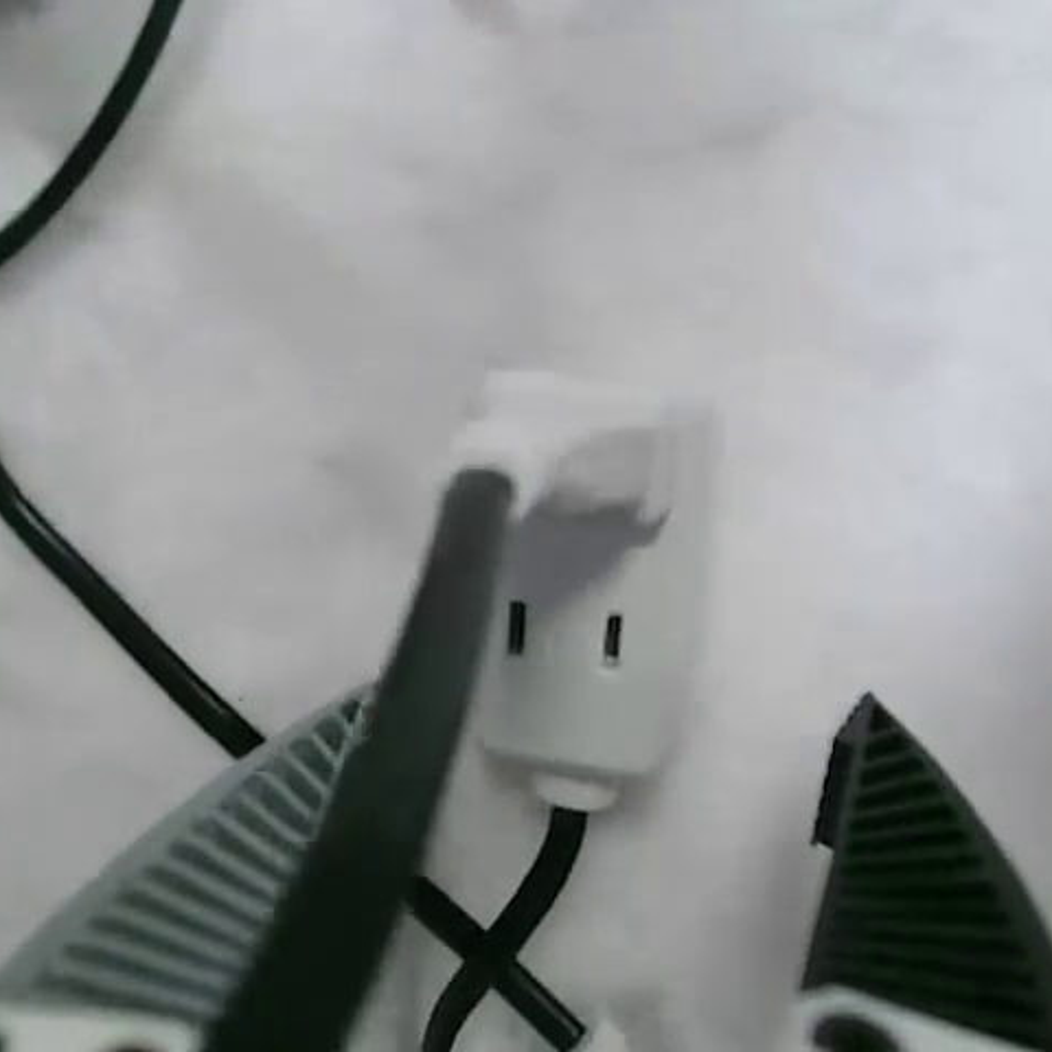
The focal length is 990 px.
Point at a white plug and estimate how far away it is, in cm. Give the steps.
Location: (584, 673)
Edge pixels: (582, 382), (582, 809)
Apparent size = 809 − 382 = 427 px
Physical size ≈ 6.1 cm
Depth = focal length × physical size / apparent size = 990 × 6.1 / 427 = 14.1 cm
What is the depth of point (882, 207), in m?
0.13
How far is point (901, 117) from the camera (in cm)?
12.7
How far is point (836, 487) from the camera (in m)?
0.14
